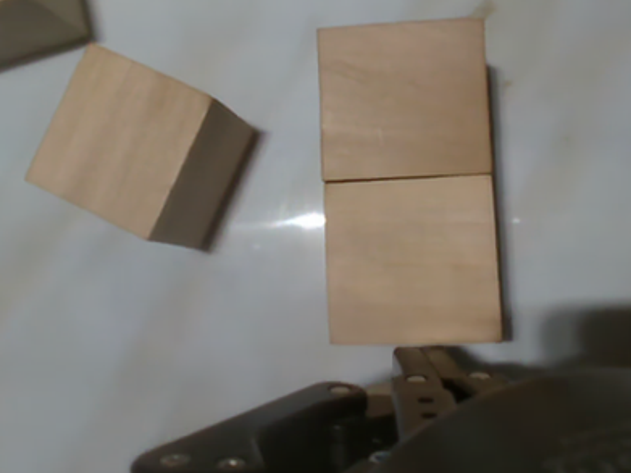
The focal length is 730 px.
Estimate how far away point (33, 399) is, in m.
0.281
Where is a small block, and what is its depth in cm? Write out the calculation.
Location: (405, 97)
Edge pixels: (321, 104), (487, 95)
Size in pixels = √((487 − 321)² + (104 − 95)²) = 166 px
Real size ≈ 4.9 cm
Distance = focal length × real size ÷ size in pixels = 730 × 4.9 ÷ 166 = 21.5 cm
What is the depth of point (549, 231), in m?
0.253
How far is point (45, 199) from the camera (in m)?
0.289
